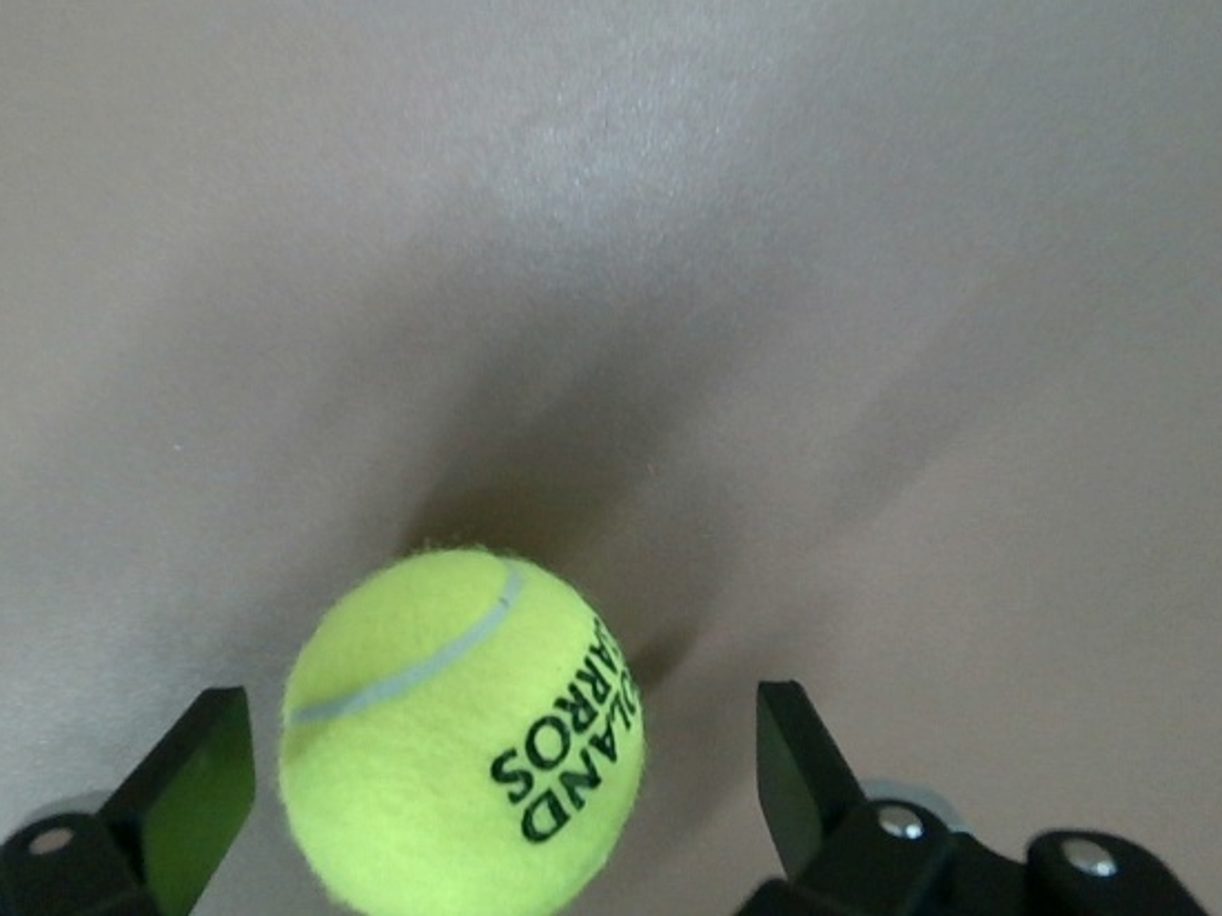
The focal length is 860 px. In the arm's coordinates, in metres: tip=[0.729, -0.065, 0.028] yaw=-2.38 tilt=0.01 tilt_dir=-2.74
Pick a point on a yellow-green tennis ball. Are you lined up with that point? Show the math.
Yellow-green tennis ball: pixel (464, 737)
Where the gripper would land: (505, 699)
Error right in the image: about -0.006 m
Error up in the image: about 0.003 m
Image right, in the arm's axes = (cos(yaw), sin(yaw)) = (cos(-2.38), sin(-2.38)) = (-0.724, -0.690)
Image up, in the arm's axes = (-sin(yaw), cos(yaw)) = (0.690, -0.724)
Move = error right * image right + error up * image up = -0.006 * (-0.724, -0.690) + 0.003 * (0.690, -0.724) = (0.006, 0.002) m
Target = tip + move = (0.729, -0.065) + (0.006, 0.002) = (0.735, -0.063) m
Length of the move = sqrt(0.006^2 + 0.002^2) = 0.006 m
Lined up (within 0.02 m)? 0.006 < 0.02, so yes
